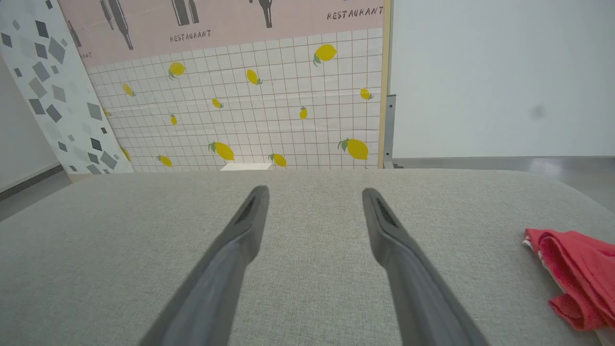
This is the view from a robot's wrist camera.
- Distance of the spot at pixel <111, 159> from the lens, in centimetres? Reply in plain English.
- Approximately 126.0 cm.
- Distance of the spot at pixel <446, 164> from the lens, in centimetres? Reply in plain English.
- Approximately 109.1 cm.
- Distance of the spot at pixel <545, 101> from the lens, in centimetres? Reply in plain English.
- Approximately 89.6 cm.
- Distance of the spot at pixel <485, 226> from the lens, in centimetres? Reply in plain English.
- Approximately 28.7 cm.
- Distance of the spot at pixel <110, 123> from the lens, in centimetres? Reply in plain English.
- Approximately 113.8 cm.
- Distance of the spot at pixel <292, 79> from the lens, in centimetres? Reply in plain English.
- Approximately 87.6 cm.
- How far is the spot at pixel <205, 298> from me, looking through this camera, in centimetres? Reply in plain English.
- The depth is 6.2 cm.
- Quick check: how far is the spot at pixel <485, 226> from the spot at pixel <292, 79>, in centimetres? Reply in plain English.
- approx 76.8 cm
